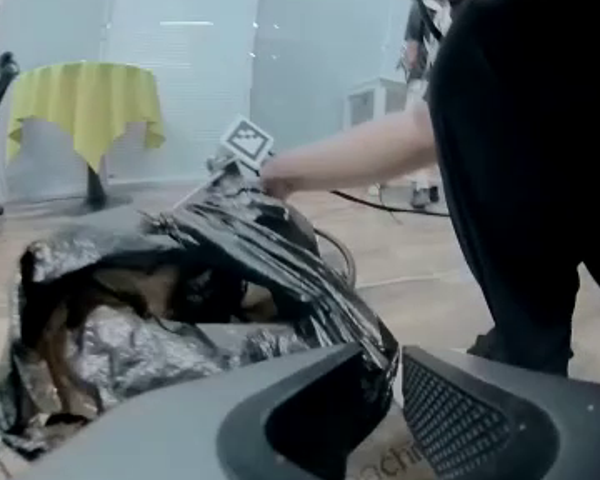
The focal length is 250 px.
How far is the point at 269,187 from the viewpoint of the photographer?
0.40 m

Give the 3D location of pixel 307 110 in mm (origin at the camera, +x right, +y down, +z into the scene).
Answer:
(20, -1040, 1912)

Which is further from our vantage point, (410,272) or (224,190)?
(410,272)

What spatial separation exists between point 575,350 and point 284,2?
8.442 feet

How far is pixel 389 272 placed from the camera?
2.372 ft

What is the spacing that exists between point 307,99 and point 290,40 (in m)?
0.49

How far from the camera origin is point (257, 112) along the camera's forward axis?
1866mm

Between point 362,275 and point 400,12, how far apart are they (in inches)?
94.51

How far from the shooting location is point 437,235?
3.098 ft

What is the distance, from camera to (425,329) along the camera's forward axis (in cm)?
49.5

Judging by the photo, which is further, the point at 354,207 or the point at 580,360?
the point at 354,207

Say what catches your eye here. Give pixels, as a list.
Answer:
- bag (149, 335)

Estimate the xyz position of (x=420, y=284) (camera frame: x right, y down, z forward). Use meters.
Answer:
(0.337, 0.132, 0.652)

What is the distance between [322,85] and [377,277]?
5.838ft

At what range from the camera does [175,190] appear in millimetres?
1710

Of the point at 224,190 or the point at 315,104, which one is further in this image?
the point at 315,104

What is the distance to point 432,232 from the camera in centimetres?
98.6

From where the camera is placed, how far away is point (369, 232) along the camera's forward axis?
1.00 metres
